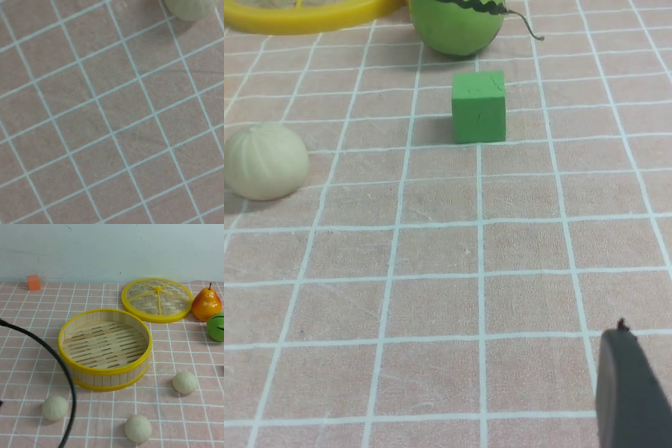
the bun at 190,9 camera depth - 28 cm.
the point at 35,11 camera depth - 29 cm.
the point at 126,24 camera depth - 29 cm.
the point at 66,158 camera depth - 29 cm.
the point at 35,32 camera depth - 29 cm.
